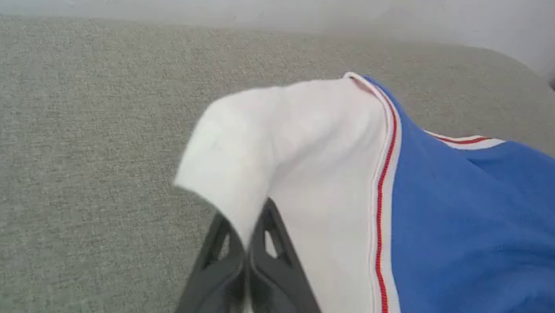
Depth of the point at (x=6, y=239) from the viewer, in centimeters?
15.8 centimeters
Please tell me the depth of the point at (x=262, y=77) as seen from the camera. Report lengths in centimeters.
30.0 centimeters
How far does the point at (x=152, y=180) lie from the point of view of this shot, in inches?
8.0 inches
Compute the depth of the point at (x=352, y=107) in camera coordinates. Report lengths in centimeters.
17.8 centimeters
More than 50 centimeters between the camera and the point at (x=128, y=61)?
nope
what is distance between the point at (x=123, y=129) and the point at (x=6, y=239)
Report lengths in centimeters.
8.4 centimeters
